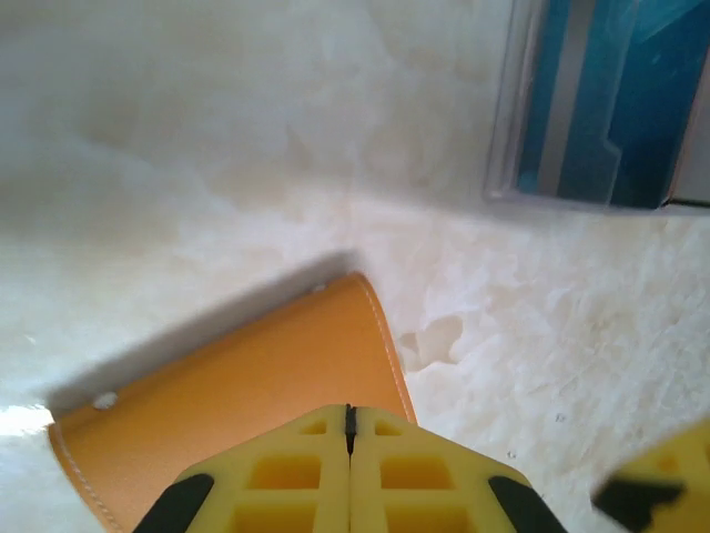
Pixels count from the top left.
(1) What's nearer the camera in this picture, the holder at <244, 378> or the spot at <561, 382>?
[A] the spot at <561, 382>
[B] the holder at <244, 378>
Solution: B
